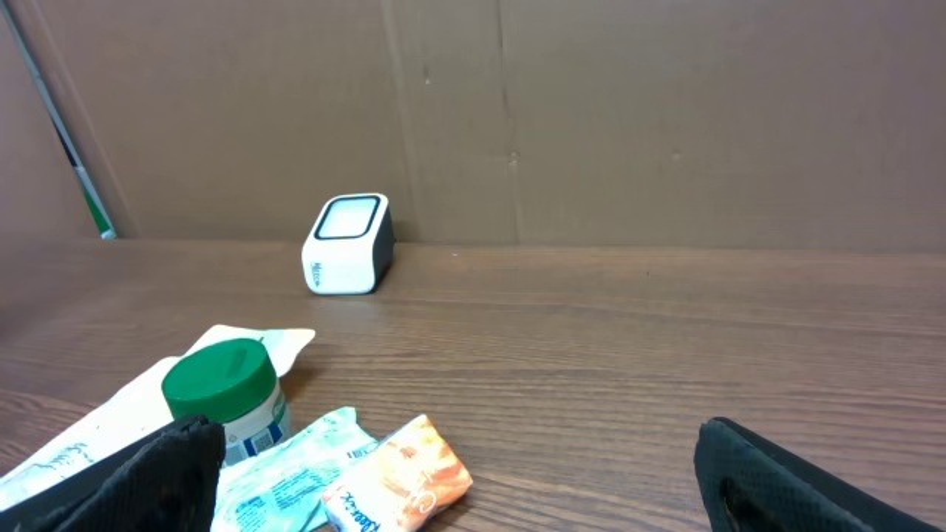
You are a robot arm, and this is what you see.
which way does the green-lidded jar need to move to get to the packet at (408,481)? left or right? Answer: Right.
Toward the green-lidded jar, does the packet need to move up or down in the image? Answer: Up.
